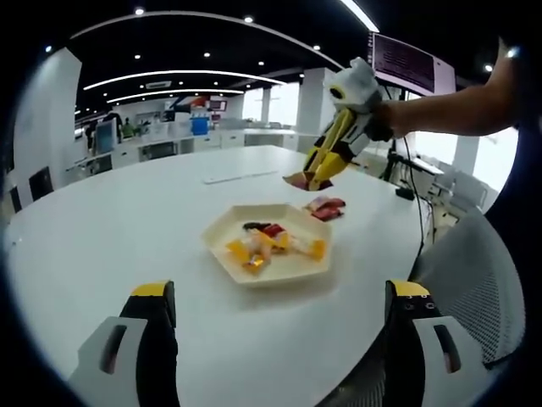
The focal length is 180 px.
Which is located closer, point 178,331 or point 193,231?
point 178,331

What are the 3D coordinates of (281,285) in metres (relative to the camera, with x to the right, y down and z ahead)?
(0.005, 0.107, 0.228)

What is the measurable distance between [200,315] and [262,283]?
0.088m

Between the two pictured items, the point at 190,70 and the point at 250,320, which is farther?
the point at 190,70

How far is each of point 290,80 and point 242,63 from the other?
1707 mm

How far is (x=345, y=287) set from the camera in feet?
0.741

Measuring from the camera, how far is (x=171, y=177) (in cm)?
58.3

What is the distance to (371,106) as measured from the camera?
209 millimetres

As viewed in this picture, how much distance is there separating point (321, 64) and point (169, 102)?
220.02 inches

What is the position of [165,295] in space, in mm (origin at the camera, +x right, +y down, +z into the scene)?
(-62, 49, 76)

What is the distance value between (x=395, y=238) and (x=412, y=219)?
0.571 feet

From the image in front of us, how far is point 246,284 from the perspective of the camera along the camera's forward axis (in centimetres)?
19.8

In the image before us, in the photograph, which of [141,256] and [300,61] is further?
[300,61]

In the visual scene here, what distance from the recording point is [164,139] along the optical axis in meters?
1.894

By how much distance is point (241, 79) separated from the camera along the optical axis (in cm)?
509.3

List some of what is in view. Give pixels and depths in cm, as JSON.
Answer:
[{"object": "pale hexagonal tray", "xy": [222, 247], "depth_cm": 27.9}, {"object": "round white table", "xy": [127, 220], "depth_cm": 31.0}]

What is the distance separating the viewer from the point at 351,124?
9.44 inches

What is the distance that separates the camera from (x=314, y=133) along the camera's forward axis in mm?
4118
